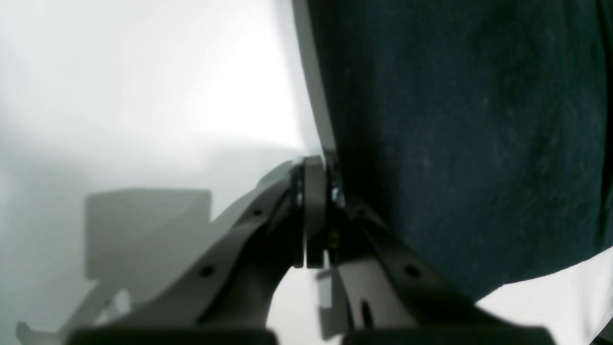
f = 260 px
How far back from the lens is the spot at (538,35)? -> 14.1 cm
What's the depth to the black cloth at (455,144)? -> 13.6 cm
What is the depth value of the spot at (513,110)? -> 14.6 cm
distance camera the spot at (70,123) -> 9.8 cm
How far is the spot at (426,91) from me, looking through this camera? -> 12.6 cm
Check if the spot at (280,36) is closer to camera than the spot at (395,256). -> nope
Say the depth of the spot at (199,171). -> 11.3 cm
